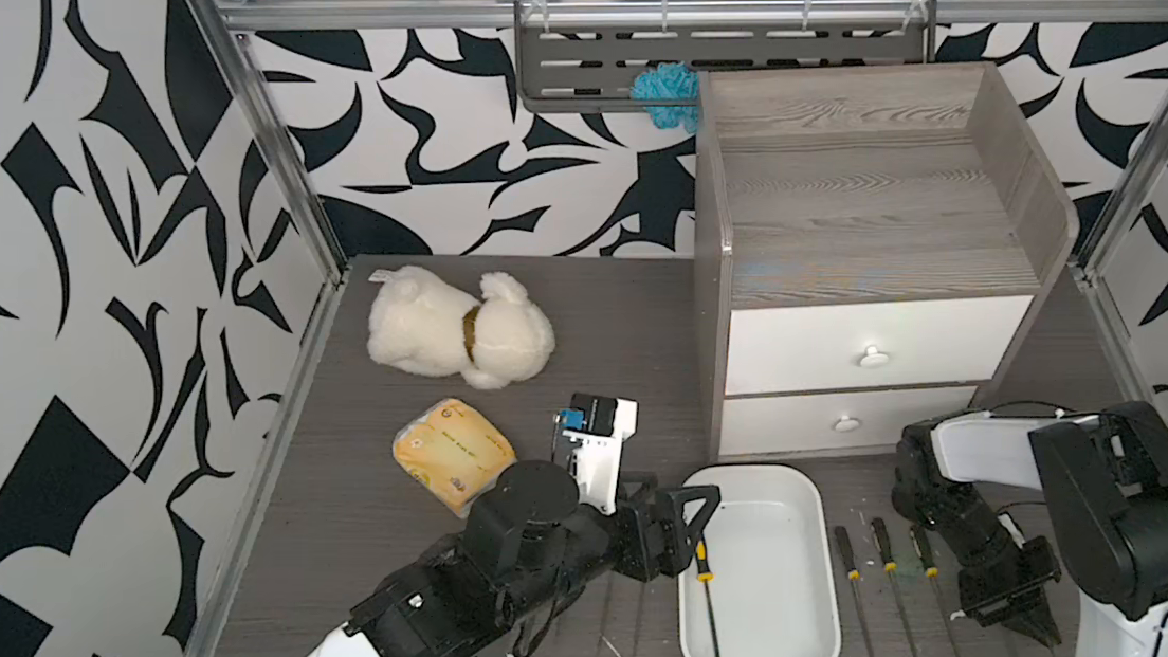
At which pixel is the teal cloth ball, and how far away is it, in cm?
(671, 93), 92.1 cm
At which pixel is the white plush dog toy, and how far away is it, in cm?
(420, 324), 99.9 cm
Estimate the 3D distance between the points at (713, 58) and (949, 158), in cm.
30.0
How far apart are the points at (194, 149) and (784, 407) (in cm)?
74.4
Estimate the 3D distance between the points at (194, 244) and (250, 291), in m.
0.12
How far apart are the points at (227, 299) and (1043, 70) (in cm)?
107.9
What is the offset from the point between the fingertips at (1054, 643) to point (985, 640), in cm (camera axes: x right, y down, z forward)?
-5.7, 1.1, 3.8
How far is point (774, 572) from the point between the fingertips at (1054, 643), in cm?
29.9
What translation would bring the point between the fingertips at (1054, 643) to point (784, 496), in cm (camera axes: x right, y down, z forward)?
-26.8, -13.4, 10.1
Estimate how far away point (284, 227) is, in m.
1.15
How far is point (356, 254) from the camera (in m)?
1.25
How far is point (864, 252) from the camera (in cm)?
80.5
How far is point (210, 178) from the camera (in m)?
0.95
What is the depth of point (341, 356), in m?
1.11
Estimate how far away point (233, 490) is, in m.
1.02
